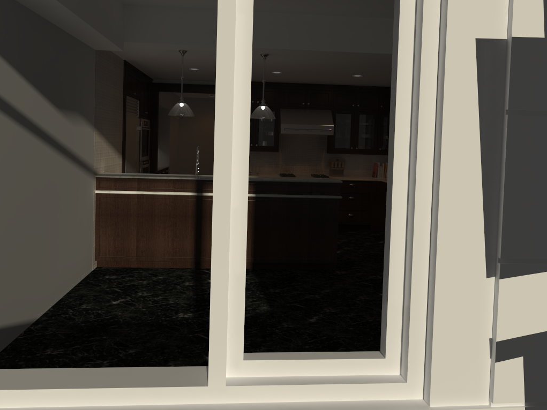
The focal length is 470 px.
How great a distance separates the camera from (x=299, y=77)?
7.64 metres

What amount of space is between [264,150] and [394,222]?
22.2 feet

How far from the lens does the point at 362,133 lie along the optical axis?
8.57 m

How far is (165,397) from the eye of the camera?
1756 millimetres

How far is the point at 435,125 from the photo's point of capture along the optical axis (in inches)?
67.6

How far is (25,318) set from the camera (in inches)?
150

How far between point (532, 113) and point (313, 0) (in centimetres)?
355

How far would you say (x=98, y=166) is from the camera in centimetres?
546

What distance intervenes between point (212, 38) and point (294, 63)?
1.45 meters

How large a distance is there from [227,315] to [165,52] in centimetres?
470

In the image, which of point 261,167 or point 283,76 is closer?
point 283,76

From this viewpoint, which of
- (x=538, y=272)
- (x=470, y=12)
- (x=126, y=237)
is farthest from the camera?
(x=126, y=237)

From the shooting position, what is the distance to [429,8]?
1.65 m

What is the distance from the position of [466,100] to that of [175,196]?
4253mm

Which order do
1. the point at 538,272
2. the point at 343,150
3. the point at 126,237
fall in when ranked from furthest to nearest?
the point at 343,150
the point at 126,237
the point at 538,272

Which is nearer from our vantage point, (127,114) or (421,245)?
(421,245)

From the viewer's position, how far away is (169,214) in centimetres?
552

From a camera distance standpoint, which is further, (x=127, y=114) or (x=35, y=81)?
(x=127, y=114)

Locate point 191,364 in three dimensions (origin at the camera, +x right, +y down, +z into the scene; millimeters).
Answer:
(-558, 1079, 3337)

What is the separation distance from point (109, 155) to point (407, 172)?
4.88 m

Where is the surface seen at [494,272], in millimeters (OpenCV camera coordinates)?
(806, 243, 1758)

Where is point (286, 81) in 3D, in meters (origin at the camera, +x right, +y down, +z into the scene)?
(0.23, -2.17, 8.18)

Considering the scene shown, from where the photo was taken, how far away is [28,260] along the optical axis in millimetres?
3772
